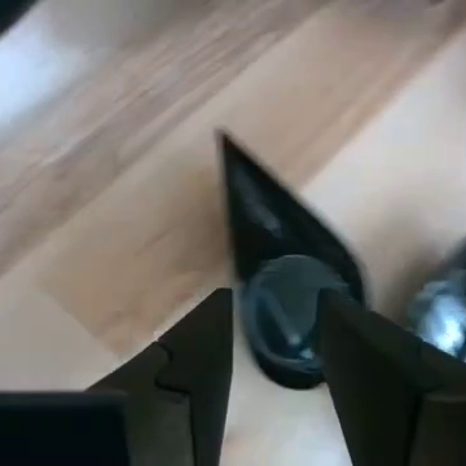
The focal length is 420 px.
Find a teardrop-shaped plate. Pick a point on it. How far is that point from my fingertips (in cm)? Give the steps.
Where the fingertips would meet: pixel (278, 310), depth ≈ 11.0 cm
Teardrop-shaped plate: pixel (275, 280), depth ≈ 13.8 cm
Ahead = object depth - fingertip depth = 13.8 - 11.0 = 2.8 cm
Right of the fingertips ≈ 0.2 cm
Down from the fingertips ≈ -0.5 cm
Distance = √(ahead² + right² + down²) = √(2.8² + 0.2² + (-0.5)²) = 2.9 cm
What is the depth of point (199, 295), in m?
0.148
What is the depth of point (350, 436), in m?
0.085
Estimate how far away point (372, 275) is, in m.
0.174
